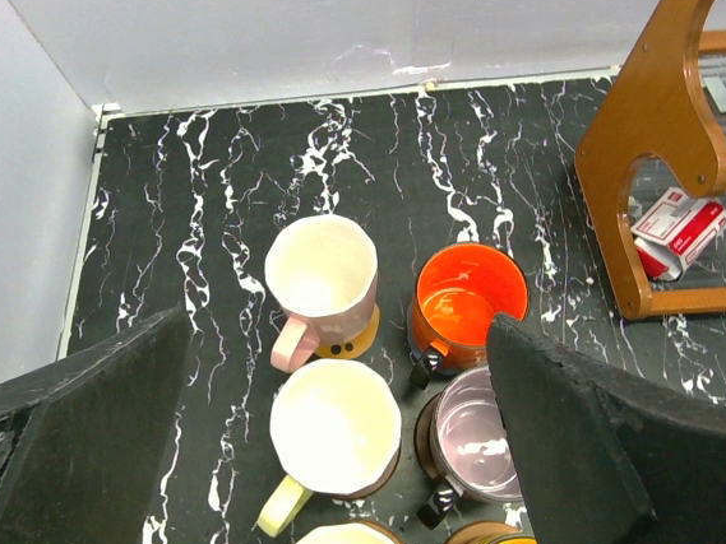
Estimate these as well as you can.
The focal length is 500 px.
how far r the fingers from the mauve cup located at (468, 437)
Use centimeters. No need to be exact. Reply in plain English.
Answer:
Straight-line range from the fingertips to the mauve cup located at (468, 437): 30 cm.
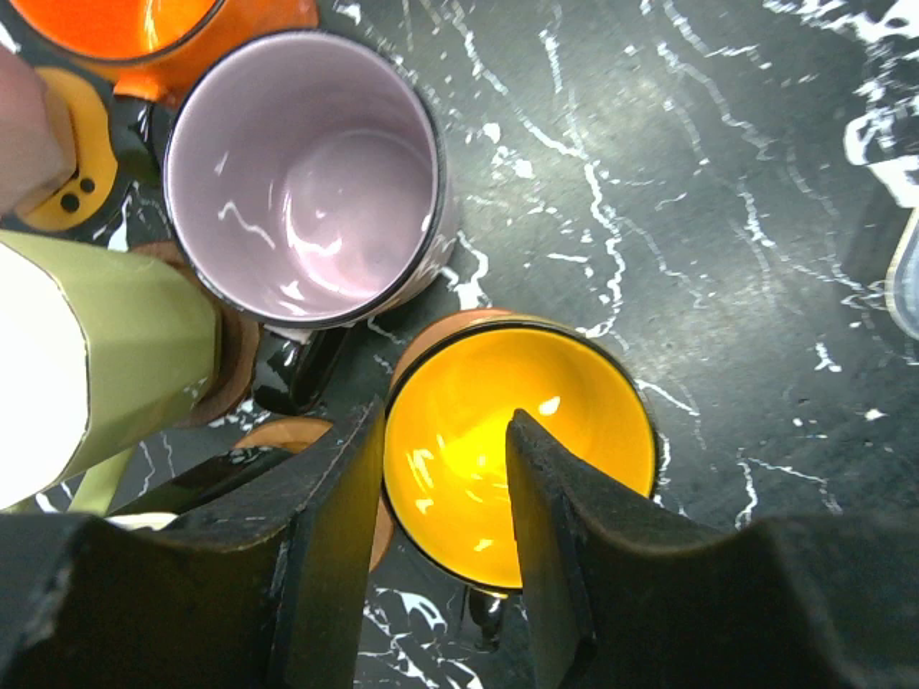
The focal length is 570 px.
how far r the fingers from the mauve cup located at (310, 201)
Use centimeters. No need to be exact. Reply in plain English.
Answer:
Straight-line range from the fingertips to the mauve cup located at (310, 201): 15 cm.
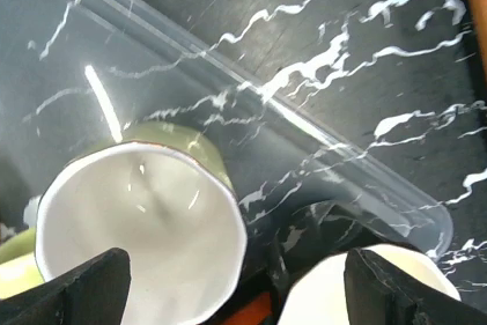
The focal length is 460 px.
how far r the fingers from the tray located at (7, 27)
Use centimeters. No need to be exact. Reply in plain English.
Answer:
Straight-line range from the fingertips to the tray located at (7, 27): 21 cm.
